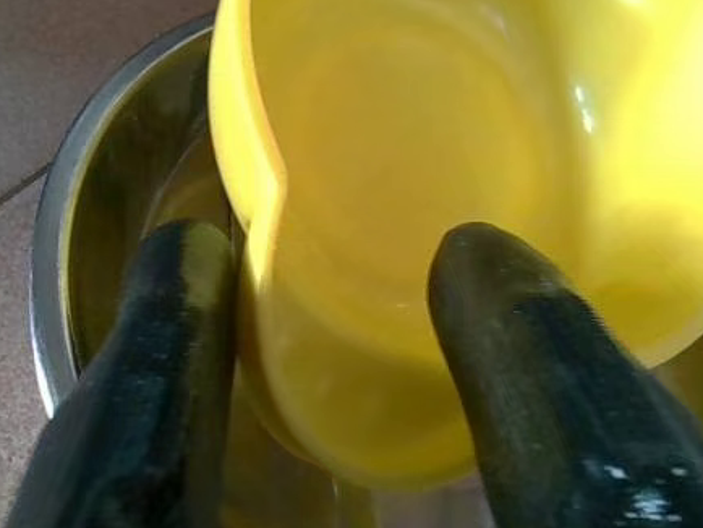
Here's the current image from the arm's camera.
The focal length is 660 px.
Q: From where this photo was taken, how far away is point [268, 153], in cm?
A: ~8.7 cm.
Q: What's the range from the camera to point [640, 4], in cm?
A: ~15.8 cm.
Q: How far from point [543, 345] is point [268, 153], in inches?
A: ~1.7 in.
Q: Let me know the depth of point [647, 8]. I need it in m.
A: ~0.158 m.
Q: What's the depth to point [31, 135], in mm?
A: ~155 mm.
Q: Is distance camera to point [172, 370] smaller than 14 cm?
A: Yep.
